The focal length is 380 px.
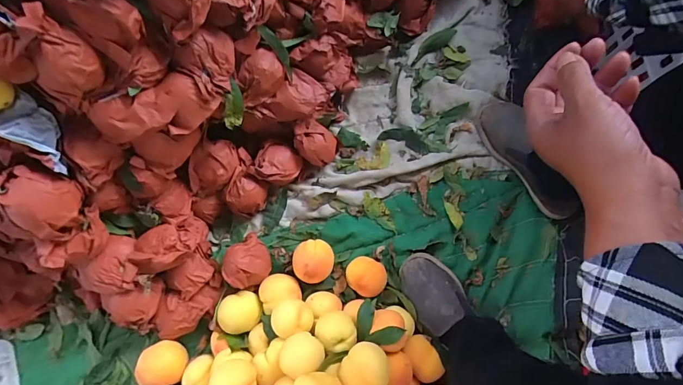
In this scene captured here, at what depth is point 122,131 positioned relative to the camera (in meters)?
0.536

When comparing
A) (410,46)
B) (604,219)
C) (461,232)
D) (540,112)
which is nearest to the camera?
(604,219)

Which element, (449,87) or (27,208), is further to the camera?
(449,87)

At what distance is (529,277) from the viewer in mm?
658

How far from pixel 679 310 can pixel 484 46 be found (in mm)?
692

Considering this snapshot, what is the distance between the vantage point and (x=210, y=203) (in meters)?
0.711

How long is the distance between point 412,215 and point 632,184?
0.520m

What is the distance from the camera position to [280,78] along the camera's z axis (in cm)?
63.7

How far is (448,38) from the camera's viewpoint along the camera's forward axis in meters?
0.756

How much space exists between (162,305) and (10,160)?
0.310m

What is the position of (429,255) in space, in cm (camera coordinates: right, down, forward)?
(16.2, 11.4, 68.0)

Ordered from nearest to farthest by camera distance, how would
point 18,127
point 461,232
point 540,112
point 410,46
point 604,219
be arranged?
point 604,219 → point 540,112 → point 18,127 → point 461,232 → point 410,46

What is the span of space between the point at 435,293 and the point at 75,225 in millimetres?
558

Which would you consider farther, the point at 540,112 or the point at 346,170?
the point at 346,170

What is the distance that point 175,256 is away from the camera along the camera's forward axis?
2.033ft

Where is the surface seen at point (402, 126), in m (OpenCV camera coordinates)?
(0.123, -0.130, 0.745)

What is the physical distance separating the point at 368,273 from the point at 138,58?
463 millimetres

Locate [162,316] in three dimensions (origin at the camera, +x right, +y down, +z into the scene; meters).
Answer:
(-0.312, 0.217, 0.686)

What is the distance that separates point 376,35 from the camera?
2.428 ft

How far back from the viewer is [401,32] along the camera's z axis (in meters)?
0.754

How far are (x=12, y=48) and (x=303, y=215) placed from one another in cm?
45.8

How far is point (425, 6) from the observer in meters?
0.745

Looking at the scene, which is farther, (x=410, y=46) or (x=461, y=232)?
(x=410, y=46)
